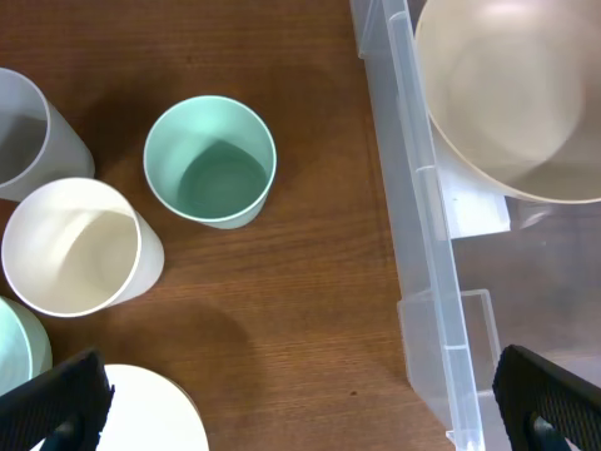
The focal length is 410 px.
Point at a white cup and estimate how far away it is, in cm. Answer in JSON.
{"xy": [82, 243], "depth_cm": 28.9}
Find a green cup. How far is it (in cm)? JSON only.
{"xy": [209, 148], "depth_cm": 29.9}
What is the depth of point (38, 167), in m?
0.236
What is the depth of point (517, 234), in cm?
32.4
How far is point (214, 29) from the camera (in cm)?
34.8
